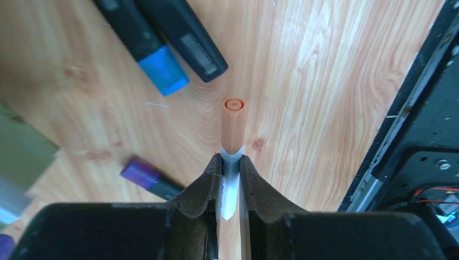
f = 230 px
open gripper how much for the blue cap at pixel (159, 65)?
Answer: Somewhere near 2.5 centimetres.
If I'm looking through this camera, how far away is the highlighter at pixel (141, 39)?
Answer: The highlighter at pixel (141, 39) sits about 16.0 centimetres away.
